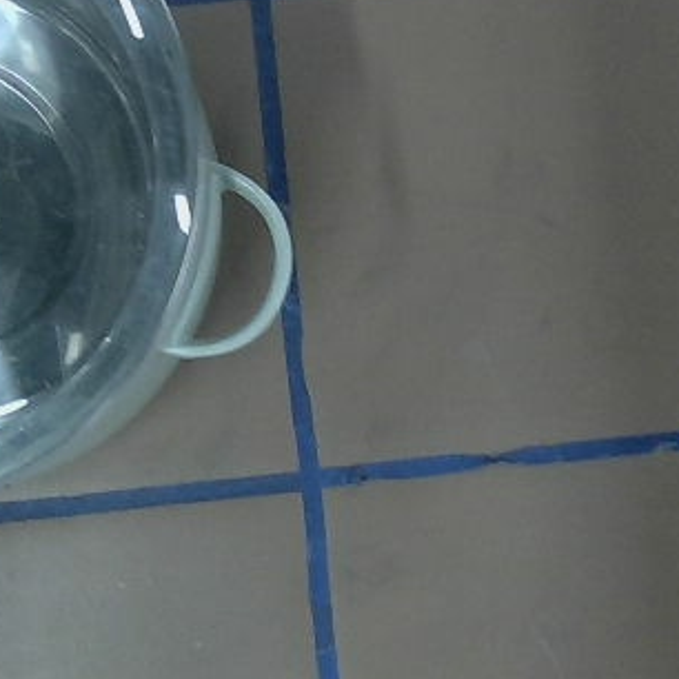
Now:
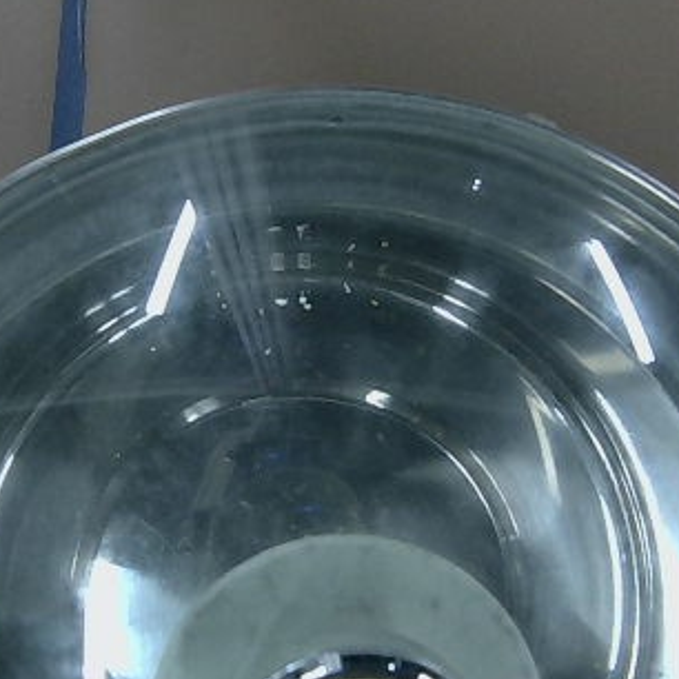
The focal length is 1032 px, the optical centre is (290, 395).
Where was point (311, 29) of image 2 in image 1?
out of view
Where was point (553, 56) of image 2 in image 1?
out of view
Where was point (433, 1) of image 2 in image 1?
out of view
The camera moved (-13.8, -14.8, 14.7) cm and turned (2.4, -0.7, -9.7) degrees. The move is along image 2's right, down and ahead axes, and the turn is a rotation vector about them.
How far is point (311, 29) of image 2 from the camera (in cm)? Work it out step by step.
Match in image 1: out of view, so can't triangulate
Estimated depth: about 34.4 cm
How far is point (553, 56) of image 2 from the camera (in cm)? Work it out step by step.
Match in image 1: out of view, so can't triangulate
Estimated depth: about 34.7 cm
